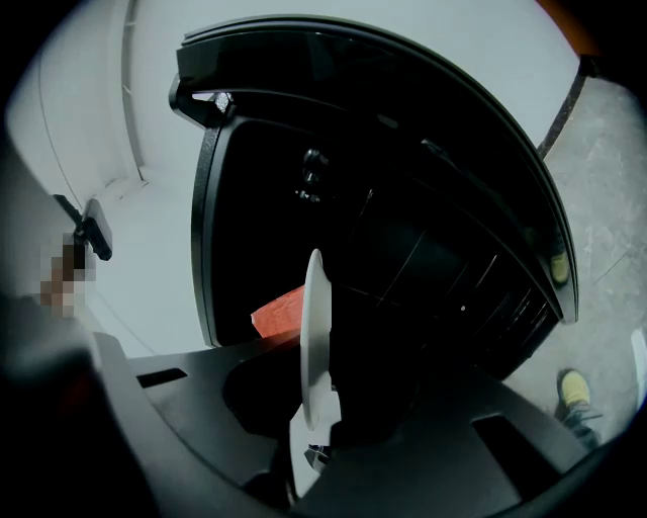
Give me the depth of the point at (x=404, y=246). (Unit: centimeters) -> About 36.4 centimetres from the camera.
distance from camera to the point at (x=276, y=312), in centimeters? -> The point at (x=276, y=312) sits about 11.9 centimetres away.
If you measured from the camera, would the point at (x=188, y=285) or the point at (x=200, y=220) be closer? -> It looks like the point at (x=200, y=220) is nearer.
